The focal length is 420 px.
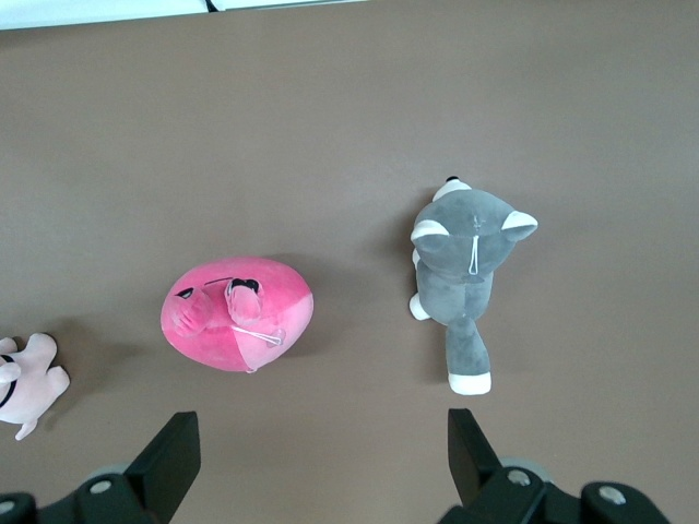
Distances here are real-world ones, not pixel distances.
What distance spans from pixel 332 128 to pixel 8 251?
1.654 feet

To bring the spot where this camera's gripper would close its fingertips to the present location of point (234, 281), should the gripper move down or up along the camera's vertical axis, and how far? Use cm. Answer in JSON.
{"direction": "up", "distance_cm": 4.1}

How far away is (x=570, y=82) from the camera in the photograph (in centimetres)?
60.5

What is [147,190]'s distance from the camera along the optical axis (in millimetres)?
606

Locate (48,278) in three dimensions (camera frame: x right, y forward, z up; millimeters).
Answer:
(-445, 613, -22)

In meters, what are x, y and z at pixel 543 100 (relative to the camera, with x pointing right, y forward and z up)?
(0.276, 0.606, 0.235)

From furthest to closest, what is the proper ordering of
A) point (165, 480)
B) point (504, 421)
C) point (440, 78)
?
point (504, 421), point (440, 78), point (165, 480)

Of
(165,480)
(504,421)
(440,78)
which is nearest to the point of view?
(165,480)

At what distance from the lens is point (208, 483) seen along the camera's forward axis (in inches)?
25.38

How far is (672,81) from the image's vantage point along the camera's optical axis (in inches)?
23.86

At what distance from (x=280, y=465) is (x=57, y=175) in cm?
54.0

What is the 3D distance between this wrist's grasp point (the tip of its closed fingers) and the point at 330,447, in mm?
531

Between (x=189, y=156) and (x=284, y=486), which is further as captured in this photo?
(x=284, y=486)

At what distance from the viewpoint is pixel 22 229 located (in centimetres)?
60.6

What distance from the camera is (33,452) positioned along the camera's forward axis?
63.4 cm

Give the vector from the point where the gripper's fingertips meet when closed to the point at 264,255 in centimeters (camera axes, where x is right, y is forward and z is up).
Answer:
(-11.7, 45.4, 7.1)

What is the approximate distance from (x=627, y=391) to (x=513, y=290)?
0.24 meters

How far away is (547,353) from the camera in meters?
0.64

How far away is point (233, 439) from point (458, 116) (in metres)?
0.59

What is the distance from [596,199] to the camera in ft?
2.03

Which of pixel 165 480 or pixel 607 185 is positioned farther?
pixel 607 185

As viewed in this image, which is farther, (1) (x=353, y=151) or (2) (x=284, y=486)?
(2) (x=284, y=486)

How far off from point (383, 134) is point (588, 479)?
0.62 meters

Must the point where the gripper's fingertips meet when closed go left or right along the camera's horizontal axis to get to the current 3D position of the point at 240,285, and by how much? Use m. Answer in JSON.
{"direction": "left", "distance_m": 0.105}

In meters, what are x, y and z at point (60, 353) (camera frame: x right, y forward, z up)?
(-0.433, 0.622, -0.133)

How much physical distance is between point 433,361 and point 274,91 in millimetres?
459

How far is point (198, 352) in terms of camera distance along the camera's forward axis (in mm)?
499
